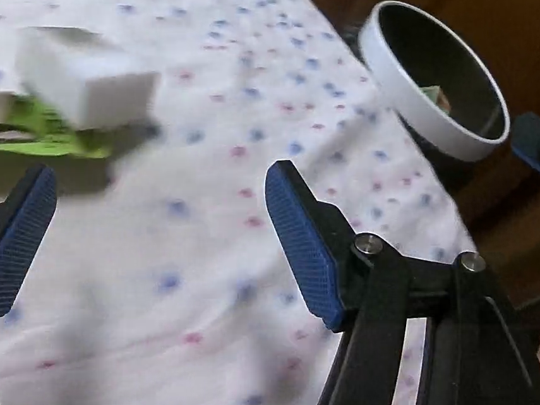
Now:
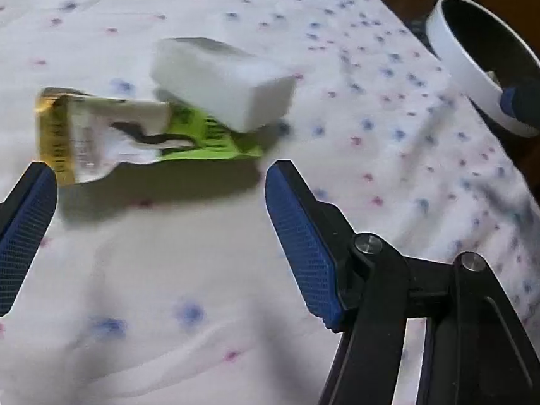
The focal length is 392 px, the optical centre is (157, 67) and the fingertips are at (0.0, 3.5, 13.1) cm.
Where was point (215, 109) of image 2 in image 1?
[59, 103]
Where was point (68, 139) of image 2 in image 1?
out of view
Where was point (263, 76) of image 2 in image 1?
[106, 71]
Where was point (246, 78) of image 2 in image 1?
[84, 71]
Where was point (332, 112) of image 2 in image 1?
[216, 117]
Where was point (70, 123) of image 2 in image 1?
out of view
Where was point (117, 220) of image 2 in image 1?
out of view
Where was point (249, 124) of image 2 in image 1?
[87, 121]
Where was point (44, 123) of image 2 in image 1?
out of view
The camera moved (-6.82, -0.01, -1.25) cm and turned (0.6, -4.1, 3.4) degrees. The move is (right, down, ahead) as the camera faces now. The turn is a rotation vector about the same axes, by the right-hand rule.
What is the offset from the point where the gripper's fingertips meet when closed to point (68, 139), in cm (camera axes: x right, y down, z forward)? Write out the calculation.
In image 1: out of view, so can't triangulate
Depth ≈ 18.8 cm
Right of the camera ≈ -4.4 cm
Down from the camera ≈ 3.6 cm
Offset = (right, down, depth) − fingertips = (-4.4, 3.6, 18.8) − (0.0, 3.5, 13.1) = (-4.4, 0.1, 5.7) cm
Between the fingers? no
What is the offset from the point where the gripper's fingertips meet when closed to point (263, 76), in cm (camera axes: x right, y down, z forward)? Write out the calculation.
In image 1: (106, 71)
Lens distortion: small
With the camera's turn undone = (106, 71) rotated by (-0.6, 4.1, -3.4) degrees = (135, 77)
Parallax in x = 135 − 263 = -128 px
Pixels from centre = 135 − 157 = -22 px
Depth = (focal length × move right − pixels from centre × move ahead) / parallax = (392 × (-6.82) − (-22) × (-1.25)) / (-128) = (-2673.44 − 27.5) / (-128) = -2700.94 / (-128) = 21.1 cm
Right of the camera ≈ 5.9 cm
Down from the camera ≈ 0.5 cm
Offset = (right, down, depth) − fingertips = (5.9, 0.5, 21.1) − (0.0, 3.5, 13.1) = (5.9, -3.0, 8.0) cm
Between the fingers? no
